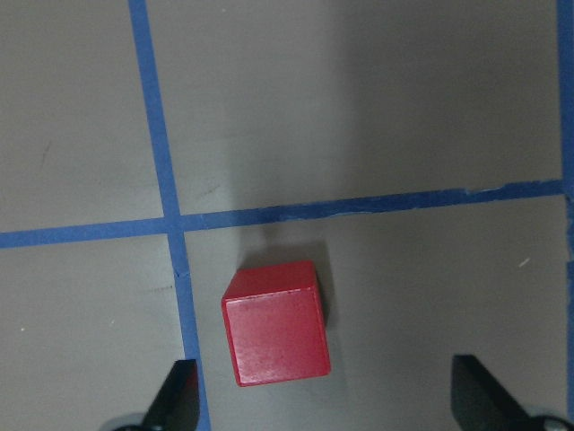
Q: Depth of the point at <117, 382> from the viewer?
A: 26.9 centimeters
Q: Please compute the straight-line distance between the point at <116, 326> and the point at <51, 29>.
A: 18.0 centimeters
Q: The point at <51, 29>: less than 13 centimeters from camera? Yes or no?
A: no
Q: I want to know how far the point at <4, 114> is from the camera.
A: 24.3 centimeters
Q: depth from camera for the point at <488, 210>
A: 24.7 centimeters
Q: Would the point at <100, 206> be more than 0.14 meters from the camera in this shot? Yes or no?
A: yes
